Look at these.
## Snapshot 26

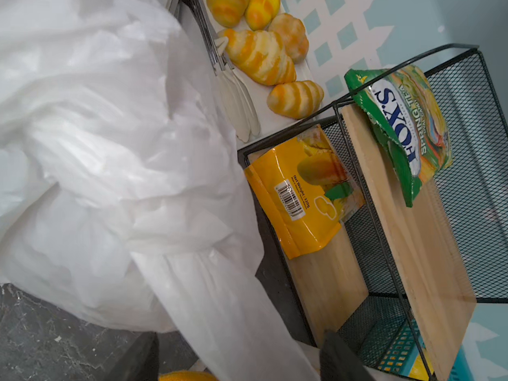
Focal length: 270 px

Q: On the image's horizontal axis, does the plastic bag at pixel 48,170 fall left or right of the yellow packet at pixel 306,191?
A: left
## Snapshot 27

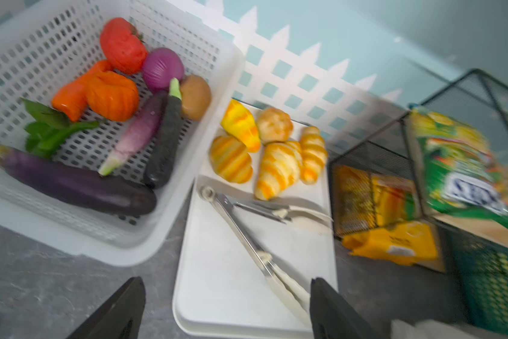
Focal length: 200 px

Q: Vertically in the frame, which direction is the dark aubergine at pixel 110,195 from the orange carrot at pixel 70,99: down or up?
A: down
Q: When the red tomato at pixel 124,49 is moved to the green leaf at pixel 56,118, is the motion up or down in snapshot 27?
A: down
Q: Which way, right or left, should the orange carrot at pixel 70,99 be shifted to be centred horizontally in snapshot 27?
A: right
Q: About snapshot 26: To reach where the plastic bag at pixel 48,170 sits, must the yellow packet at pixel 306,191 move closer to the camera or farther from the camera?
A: closer
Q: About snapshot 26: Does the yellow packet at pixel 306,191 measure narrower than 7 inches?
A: yes
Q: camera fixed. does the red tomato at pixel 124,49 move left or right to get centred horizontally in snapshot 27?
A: right
